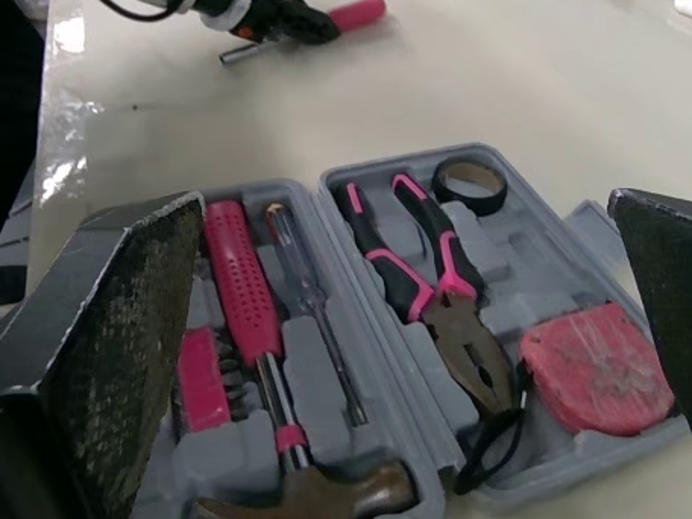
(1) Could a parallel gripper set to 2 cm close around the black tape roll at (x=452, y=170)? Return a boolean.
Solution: false
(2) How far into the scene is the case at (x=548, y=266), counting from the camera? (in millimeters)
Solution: It's roughly 300 mm from the lens.
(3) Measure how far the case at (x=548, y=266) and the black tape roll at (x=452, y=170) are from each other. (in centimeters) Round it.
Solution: 8 cm
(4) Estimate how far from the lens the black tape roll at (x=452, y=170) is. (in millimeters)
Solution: 353 mm or so.
